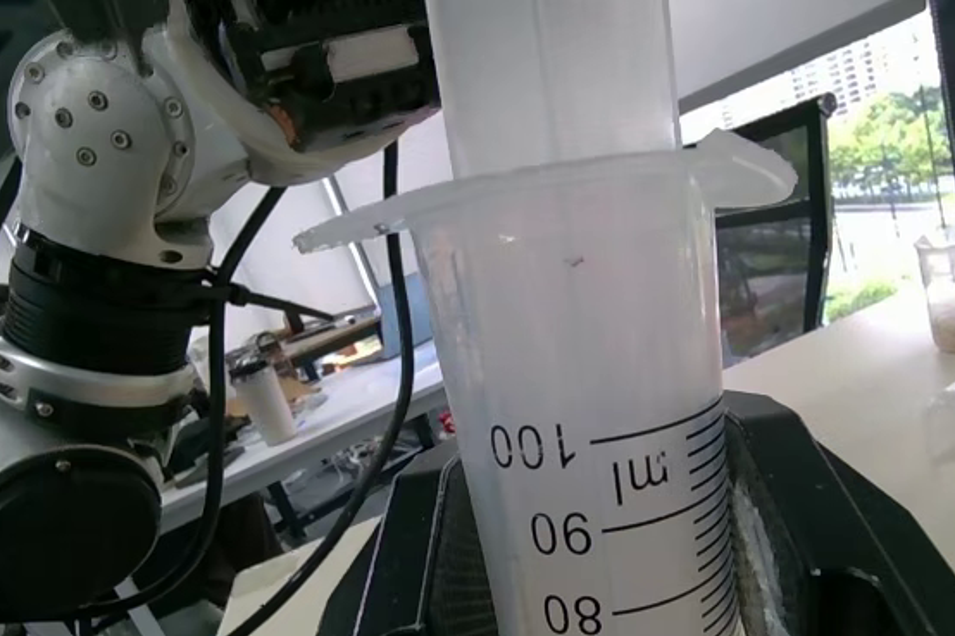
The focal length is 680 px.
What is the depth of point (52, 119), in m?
0.186
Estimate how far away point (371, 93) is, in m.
0.183
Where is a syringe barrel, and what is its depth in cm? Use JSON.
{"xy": [549, 81], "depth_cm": 6.8}
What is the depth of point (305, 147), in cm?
20.2
